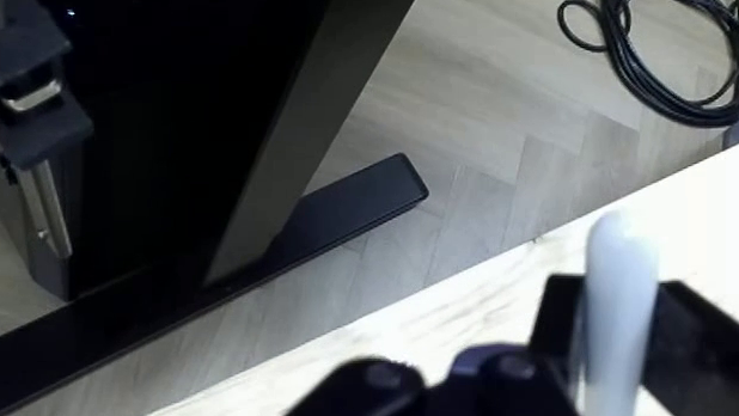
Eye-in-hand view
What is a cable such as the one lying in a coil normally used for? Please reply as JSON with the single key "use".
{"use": "carrying electrical power or signals between devices"}
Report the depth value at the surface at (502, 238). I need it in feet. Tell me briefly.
Around 4.0 feet.
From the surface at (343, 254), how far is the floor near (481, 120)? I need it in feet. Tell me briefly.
Approximately 1.0 feet.
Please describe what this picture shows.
The picture shows a blurred, pale, rounded object near dark gripper parts above a light surface, with a wood-patterned floor, a coiled cable and a dark structure with a flat base beyond it.
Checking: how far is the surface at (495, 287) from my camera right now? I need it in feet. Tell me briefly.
I'd say 1.3 feet.
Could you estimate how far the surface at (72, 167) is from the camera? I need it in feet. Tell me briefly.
2.2 feet or so.
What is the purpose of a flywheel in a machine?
A flywheel stores rotational energy and helps to keep the speed of a machine steady.
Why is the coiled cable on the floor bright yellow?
The coiled cable is black, not bright yellow.
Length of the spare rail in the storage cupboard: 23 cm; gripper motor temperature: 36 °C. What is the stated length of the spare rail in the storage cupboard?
23 cm
